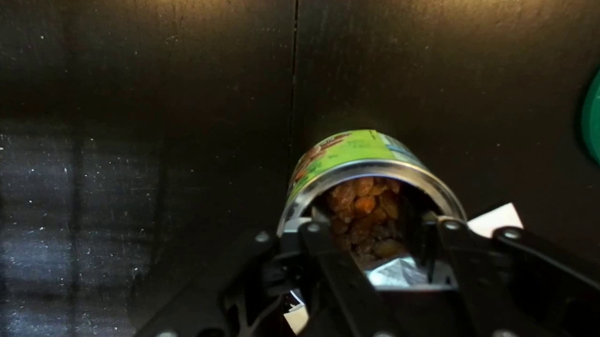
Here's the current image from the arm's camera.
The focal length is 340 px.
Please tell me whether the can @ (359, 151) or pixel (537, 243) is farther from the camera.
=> the can @ (359, 151)
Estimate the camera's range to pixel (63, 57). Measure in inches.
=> 7.6in
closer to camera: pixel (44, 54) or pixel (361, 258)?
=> pixel (361, 258)
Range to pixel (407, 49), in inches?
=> 7.2in
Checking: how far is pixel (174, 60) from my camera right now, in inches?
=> 7.5in
